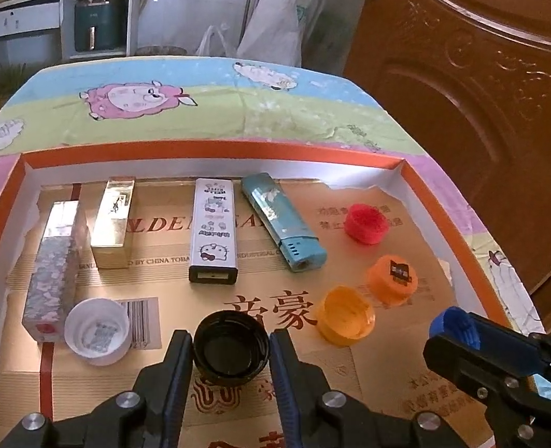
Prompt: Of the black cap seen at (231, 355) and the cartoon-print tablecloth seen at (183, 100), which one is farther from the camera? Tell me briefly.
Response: The cartoon-print tablecloth is the farther one.

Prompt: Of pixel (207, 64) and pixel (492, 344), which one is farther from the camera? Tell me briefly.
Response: Pixel (207, 64) is the farther one.

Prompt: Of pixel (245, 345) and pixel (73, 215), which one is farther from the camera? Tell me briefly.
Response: Pixel (73, 215) is the farther one.

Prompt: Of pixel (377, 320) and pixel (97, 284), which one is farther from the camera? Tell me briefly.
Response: Pixel (377, 320) is the farther one.

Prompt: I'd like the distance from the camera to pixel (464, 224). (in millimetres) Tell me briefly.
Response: I'd estimate 292mm.

